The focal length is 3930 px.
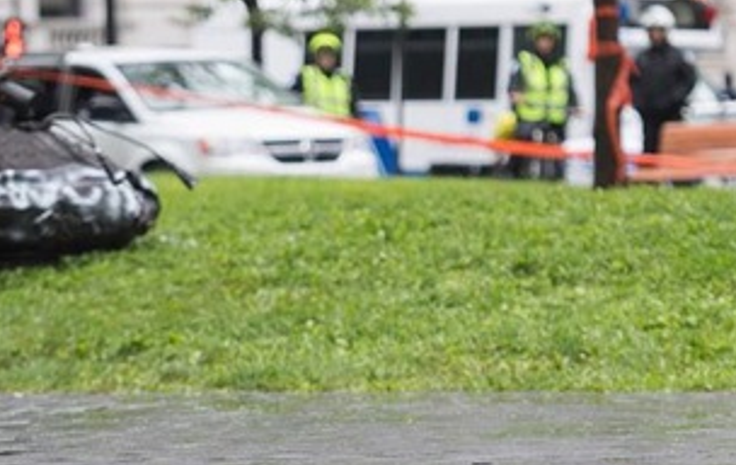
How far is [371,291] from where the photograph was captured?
1830 cm

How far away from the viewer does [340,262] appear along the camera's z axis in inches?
754

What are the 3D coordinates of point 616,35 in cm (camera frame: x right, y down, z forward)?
(167, -133, 2646)

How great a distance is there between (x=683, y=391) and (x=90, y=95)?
874 inches

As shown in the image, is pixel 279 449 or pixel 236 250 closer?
pixel 279 449

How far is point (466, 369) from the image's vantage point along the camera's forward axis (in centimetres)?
1622

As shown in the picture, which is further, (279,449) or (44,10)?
(44,10)

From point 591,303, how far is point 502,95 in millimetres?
30279

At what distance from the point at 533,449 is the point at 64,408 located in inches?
142

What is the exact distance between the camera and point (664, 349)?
16.4m

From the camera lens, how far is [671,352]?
16.3 meters

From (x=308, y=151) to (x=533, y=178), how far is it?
14.9 feet

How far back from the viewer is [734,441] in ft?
40.3

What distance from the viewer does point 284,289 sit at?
18.5 meters

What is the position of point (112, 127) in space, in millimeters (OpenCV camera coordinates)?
(-2329, -960, 35858)

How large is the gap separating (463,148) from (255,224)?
82.6ft

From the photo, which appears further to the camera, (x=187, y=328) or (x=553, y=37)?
(x=553, y=37)

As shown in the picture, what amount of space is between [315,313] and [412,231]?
2.18 meters

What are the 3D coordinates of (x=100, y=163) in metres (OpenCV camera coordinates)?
(-1.38, -0.36, 20.29)

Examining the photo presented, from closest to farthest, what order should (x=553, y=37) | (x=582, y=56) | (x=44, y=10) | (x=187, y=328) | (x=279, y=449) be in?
(x=279, y=449) < (x=187, y=328) < (x=553, y=37) < (x=582, y=56) < (x=44, y=10)

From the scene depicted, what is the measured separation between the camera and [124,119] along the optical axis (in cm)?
3626

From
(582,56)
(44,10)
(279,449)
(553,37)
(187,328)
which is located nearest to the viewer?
(279,449)

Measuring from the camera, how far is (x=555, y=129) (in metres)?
40.6
